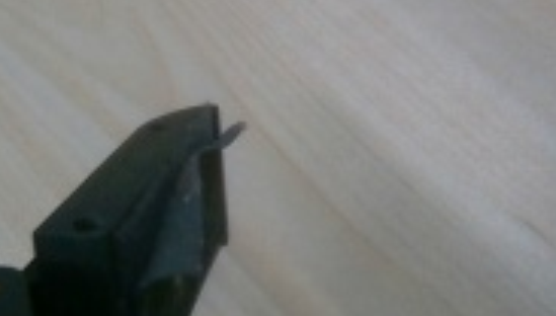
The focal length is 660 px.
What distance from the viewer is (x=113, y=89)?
15.7 cm

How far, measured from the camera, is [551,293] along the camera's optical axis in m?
0.12

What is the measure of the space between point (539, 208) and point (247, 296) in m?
0.06

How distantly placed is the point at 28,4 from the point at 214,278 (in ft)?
0.28

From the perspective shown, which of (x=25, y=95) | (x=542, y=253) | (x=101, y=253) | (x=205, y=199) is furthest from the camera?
(x=25, y=95)

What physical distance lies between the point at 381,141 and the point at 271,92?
2.7cm

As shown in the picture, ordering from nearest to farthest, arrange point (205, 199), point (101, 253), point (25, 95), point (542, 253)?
point (101, 253) < point (205, 199) < point (542, 253) < point (25, 95)

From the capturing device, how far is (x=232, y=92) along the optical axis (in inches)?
5.84

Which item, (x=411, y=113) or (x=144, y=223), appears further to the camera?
(x=411, y=113)

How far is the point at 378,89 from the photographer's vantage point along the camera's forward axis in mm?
140

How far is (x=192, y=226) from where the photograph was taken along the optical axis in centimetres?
8.8

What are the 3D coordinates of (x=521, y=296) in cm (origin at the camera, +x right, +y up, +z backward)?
(4.5, -2.6, -11.9)

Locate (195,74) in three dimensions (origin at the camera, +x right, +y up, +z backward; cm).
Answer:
(-1.8, 1.9, -15.2)

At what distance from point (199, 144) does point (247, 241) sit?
0.167 ft

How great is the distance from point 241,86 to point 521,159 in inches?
2.45

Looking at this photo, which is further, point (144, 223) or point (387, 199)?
point (387, 199)

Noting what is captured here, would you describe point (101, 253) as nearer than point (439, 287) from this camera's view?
Yes

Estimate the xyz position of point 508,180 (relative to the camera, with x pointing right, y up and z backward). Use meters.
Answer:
(0.046, -0.005, -0.126)

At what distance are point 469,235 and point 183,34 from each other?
3.12 inches

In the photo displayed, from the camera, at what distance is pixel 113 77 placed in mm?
158

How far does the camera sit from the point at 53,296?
0.07 meters

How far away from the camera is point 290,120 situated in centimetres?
14.3

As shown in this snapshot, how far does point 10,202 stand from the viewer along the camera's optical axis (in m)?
0.15
